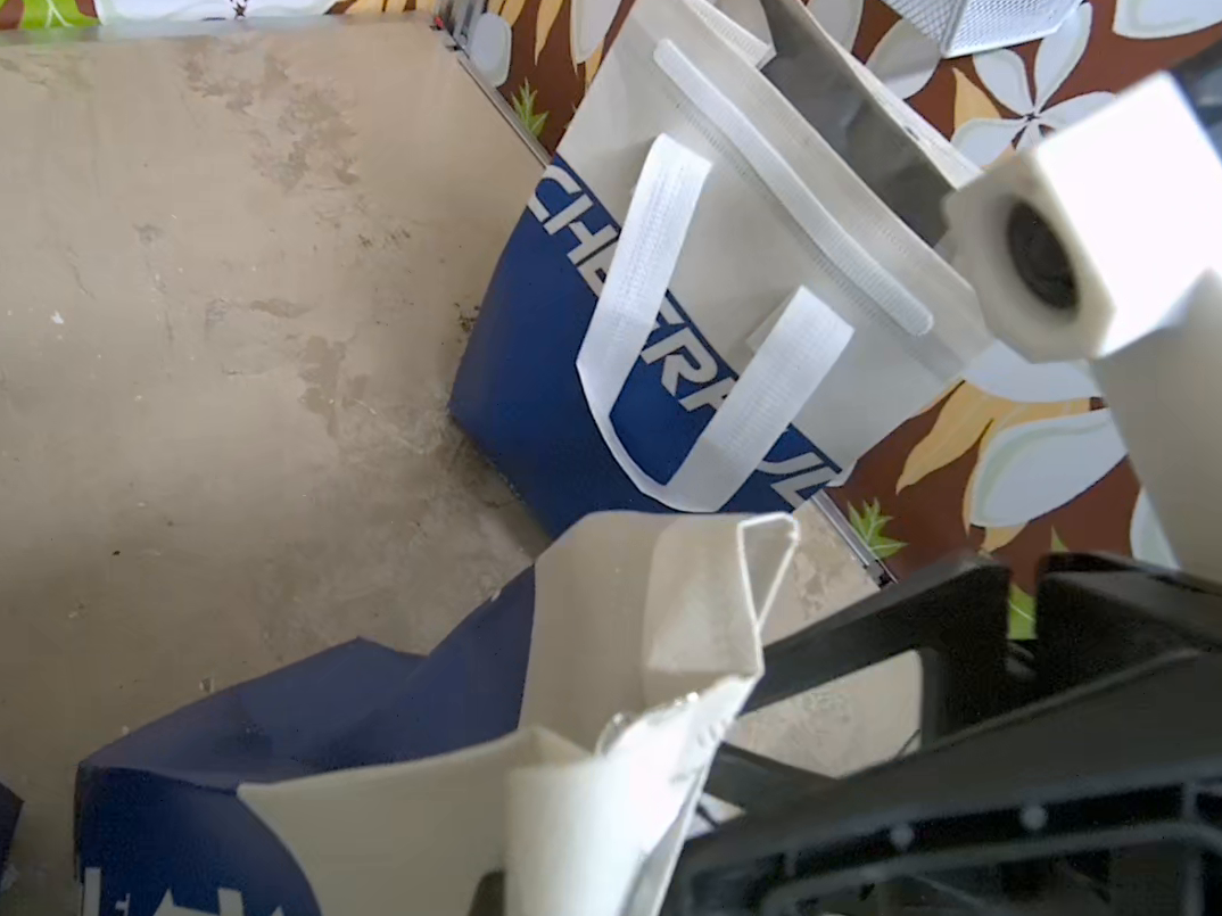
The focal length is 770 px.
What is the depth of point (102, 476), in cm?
40.4
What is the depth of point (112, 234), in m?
0.48
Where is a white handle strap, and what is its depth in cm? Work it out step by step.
Location: (852, 262)
Endpoints: (656, 48), (923, 334)
Span in pixels = √((923 - 656)² + (334 - 48)²) = 391 px
Actual span ≈ 15.3 cm
Distance from the camera = focal length · actual span / span in pixels = 770 · 15.3 / 391 = 30.1 cm
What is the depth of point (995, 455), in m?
0.54
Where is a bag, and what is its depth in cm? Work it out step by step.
Location: (724, 319)
Endpoints: (553, 163), (824, 486)
Span in pixels = √((824 - 553)² + (486 - 163)²) = 422 px
Actual span ≈ 18.9 cm
Distance from the camera = focal length · actual span / span in pixels = 770 · 18.9 / 422 = 34.5 cm
